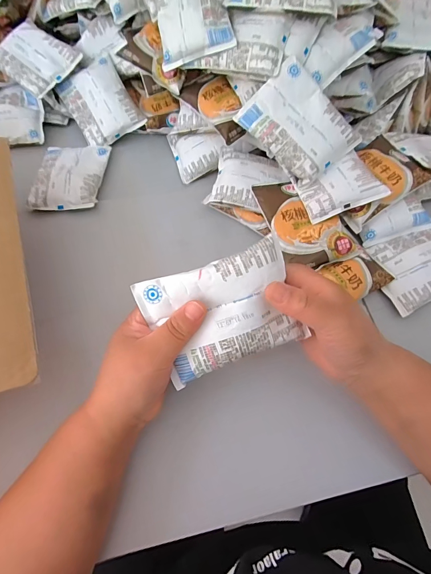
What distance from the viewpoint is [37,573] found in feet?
0.728

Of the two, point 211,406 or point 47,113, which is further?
point 47,113

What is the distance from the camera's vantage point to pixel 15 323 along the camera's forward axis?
0.284 m

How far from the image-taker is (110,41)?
509 mm

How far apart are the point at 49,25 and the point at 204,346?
586mm

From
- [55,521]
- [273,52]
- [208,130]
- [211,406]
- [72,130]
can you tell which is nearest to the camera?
[55,521]

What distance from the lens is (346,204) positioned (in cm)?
39.7

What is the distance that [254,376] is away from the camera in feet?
1.188

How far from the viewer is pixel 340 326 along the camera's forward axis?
0.259m

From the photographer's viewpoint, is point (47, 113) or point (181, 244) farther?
point (47, 113)

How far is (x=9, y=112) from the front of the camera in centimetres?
50.5

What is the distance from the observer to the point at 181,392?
34.5 centimetres

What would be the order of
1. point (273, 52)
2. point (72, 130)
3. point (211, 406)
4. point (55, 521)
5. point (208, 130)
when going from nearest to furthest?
point (55, 521)
point (211, 406)
point (273, 52)
point (208, 130)
point (72, 130)

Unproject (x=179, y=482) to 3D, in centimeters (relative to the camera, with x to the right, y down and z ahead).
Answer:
(-3.5, 18.7, 32.0)

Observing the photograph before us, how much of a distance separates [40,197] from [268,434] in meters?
0.407

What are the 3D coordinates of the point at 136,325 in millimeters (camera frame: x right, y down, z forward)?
(-66, 32, 277)

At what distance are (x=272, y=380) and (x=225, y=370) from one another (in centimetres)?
5.2

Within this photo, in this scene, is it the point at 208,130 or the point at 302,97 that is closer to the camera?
the point at 302,97

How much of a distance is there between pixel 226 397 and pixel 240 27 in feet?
1.405

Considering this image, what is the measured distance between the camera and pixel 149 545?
11.34 inches

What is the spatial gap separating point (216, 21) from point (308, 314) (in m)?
0.370

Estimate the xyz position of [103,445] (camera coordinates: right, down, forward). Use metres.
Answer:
(-0.087, 0.123, 0.259)

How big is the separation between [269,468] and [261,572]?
0.105 metres
